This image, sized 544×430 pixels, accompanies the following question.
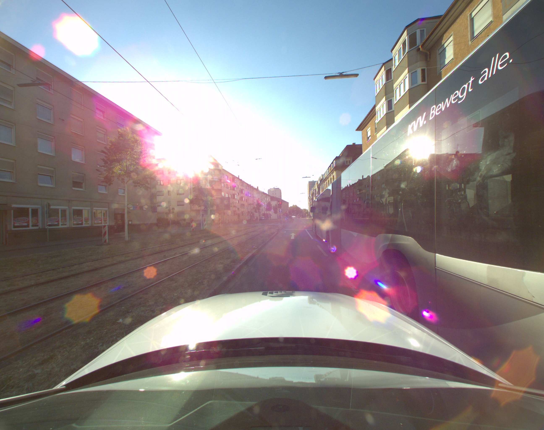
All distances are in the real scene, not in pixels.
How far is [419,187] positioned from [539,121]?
2756 millimetres

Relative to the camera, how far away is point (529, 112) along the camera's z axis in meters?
1.22

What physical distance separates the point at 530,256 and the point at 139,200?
33.1m

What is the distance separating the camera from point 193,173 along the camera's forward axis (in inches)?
2047

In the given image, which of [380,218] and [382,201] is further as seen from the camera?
[382,201]

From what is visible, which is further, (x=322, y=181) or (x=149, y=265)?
(x=322, y=181)

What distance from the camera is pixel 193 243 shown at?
12.0 metres

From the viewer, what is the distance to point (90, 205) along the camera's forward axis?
820 inches

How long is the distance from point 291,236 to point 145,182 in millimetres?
10585

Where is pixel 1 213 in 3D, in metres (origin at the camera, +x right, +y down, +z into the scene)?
(-19.77, 0.00, 14.68)

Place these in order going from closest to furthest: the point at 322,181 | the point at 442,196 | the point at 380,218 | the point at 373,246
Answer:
the point at 442,196, the point at 373,246, the point at 380,218, the point at 322,181

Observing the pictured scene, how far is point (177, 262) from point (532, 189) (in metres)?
7.82

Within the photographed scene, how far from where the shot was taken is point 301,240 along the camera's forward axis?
12736mm

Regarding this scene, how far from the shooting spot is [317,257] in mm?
7566

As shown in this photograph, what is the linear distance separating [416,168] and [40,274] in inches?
389

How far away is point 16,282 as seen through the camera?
5163 mm

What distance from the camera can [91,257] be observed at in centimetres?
844

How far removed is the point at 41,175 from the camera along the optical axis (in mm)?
19203

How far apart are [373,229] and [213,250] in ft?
24.8

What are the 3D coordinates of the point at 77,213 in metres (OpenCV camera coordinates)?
(-22.65, -0.10, 23.25)

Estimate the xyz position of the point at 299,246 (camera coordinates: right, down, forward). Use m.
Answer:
(1.17, 1.63, 10.18)

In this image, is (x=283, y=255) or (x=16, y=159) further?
(x=16, y=159)

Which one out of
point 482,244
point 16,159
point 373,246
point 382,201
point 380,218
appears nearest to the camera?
point 482,244
